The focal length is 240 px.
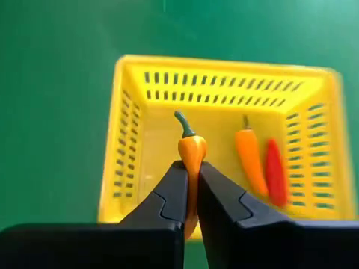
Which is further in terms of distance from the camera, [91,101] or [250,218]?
[91,101]

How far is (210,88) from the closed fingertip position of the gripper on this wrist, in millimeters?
95

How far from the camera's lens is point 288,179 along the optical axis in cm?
19.5

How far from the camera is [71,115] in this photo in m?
0.209

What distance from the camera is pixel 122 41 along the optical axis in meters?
0.229

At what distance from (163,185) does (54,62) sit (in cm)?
19.6

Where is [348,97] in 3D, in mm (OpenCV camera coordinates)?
(160, -35, 233)

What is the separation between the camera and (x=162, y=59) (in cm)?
15.8

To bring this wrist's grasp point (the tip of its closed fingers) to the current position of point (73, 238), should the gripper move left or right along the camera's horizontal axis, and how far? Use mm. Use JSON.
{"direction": "left", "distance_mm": 22}

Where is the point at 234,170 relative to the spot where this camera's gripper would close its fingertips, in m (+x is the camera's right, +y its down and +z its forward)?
(0.037, 0.011, 0.091)

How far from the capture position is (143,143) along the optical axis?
0.661 feet

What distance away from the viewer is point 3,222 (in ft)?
0.605

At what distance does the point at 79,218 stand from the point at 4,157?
8.2cm

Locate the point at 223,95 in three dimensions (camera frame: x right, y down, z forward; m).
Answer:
(0.034, -0.031, 0.194)

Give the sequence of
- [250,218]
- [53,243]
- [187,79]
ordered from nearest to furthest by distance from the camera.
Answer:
[53,243] < [250,218] < [187,79]

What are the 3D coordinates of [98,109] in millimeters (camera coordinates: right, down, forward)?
(-71, -22, 212)

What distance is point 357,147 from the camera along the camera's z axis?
0.725 feet

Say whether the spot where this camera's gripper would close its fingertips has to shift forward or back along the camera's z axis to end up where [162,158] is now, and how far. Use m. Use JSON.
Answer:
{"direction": "forward", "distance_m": 0.091}

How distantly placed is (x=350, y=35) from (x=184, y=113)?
194 mm

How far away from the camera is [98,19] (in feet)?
0.766

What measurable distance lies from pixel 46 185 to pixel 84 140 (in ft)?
0.153

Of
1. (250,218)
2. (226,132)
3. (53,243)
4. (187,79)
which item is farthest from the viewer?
(226,132)

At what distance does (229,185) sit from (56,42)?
0.221 m

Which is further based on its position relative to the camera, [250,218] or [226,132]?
[226,132]

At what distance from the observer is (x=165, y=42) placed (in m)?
0.233

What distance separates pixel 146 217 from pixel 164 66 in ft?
0.388

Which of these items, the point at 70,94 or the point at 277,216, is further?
the point at 70,94
